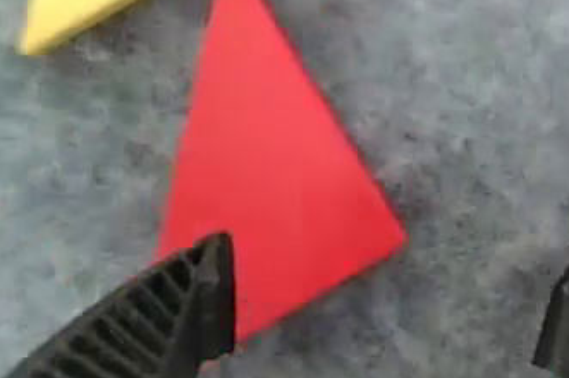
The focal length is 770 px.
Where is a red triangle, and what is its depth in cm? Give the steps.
Location: (277, 162)
Edge pixels: (168, 192), (323, 96)
Apparent span = √((323 − 168)² + (192 − 96)²) = 182 px
Physical span ≈ 4.1 cm
Depth = focal length × physical span / apparent span = 770 × 4.1 / 182 = 17.3 cm
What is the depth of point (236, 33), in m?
0.173
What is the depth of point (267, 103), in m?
0.172
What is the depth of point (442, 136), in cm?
16.7
